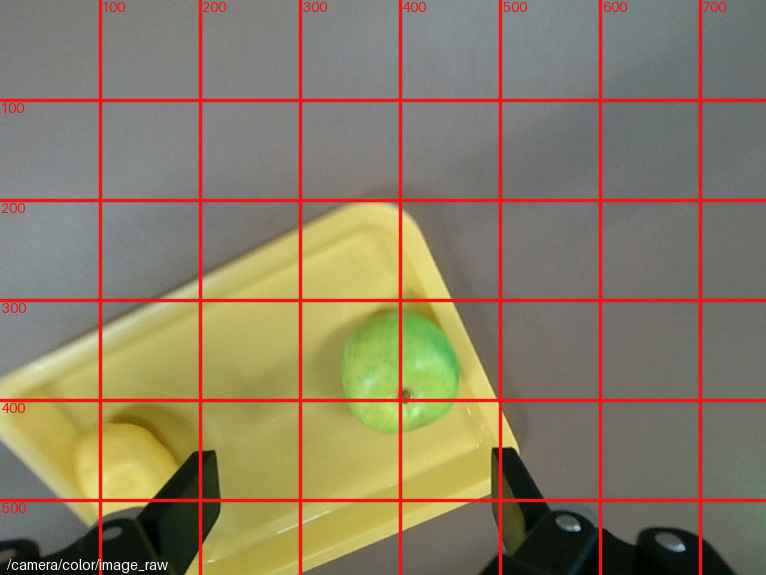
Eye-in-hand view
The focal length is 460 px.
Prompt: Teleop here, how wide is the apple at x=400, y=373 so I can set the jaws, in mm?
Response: Approximately 81 mm

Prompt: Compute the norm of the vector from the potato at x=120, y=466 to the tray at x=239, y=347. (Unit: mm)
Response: Approximately 115 mm

